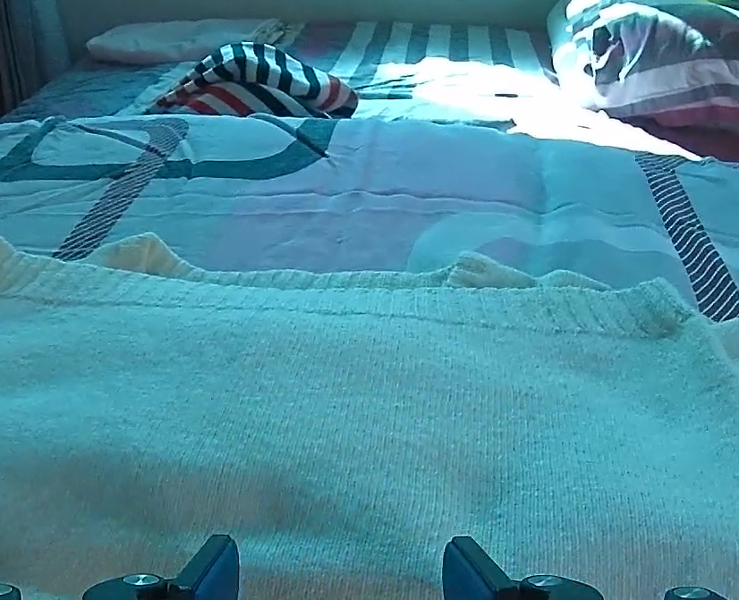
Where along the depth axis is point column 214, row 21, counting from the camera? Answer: 178.8 centimeters
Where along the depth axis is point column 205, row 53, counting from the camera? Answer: 160.9 centimeters
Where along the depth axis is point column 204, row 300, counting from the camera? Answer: 28.7 centimeters
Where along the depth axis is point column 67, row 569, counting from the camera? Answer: 17.3 centimeters
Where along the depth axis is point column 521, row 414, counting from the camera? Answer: 22.1 centimeters
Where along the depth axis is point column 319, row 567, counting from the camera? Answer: 17.1 centimeters
